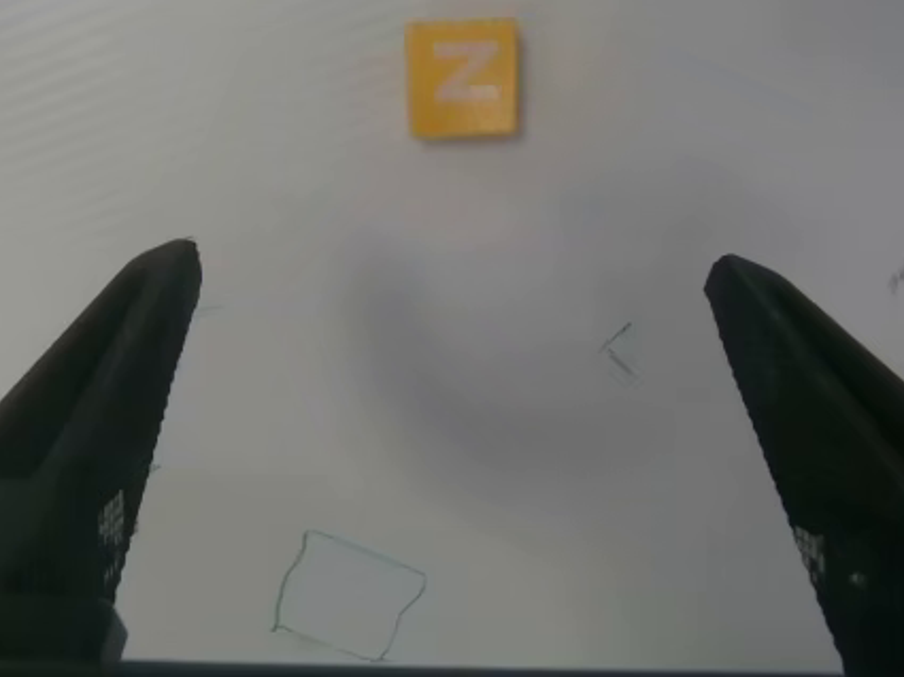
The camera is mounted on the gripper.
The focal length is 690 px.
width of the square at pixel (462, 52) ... 2.9cm
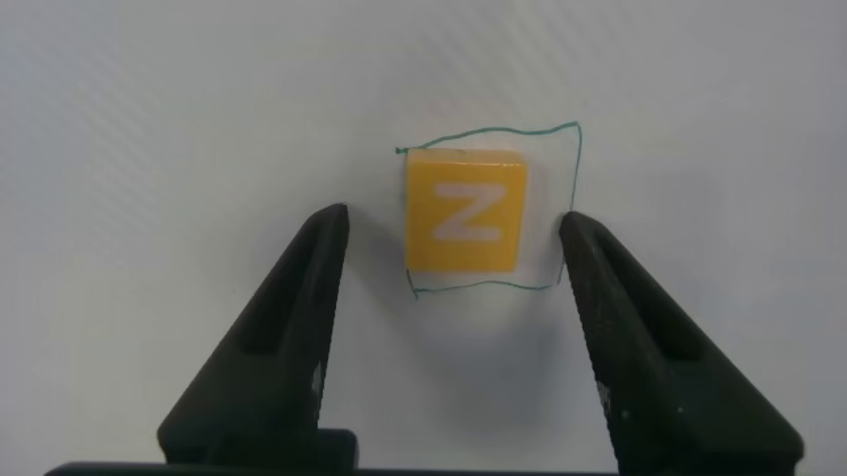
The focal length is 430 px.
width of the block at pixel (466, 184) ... 3.1cm
